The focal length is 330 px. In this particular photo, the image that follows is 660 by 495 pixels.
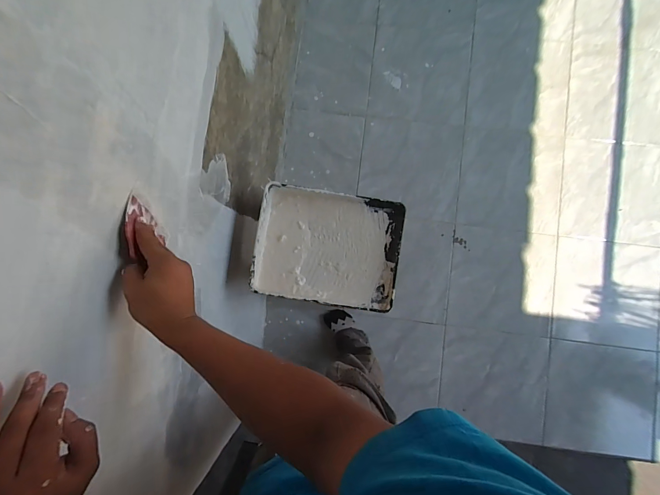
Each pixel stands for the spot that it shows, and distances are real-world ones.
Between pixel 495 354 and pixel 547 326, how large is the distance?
0.749ft

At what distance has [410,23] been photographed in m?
1.323

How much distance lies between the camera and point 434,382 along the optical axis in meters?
1.233

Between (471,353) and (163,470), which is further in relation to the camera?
(471,353)

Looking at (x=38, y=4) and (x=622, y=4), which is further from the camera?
(x=622, y=4)

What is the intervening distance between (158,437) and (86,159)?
494mm

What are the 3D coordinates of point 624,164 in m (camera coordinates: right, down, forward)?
(1.072, -0.301, 1.216)

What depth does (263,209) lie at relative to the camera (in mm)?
808

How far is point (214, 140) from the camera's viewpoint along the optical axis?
0.681 meters

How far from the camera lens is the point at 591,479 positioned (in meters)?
1.172

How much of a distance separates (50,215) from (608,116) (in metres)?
1.624

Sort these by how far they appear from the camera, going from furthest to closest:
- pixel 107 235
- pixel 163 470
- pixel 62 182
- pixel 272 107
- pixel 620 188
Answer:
pixel 620 188
pixel 272 107
pixel 163 470
pixel 107 235
pixel 62 182

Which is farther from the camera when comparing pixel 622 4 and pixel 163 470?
pixel 622 4

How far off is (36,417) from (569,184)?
1.548 metres

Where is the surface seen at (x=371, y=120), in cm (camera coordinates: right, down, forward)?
(16.2, -50.3, 131.8)

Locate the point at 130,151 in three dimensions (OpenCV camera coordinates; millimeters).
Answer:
(-254, -123, 426)

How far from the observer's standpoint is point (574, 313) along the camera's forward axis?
1224 millimetres

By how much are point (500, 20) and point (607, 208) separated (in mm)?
821

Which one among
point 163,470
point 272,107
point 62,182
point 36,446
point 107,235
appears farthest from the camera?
point 272,107

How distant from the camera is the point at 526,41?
50.10 inches

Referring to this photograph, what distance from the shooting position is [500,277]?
49.05 inches

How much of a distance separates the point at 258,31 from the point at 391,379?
1172mm

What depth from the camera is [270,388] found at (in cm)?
37.3
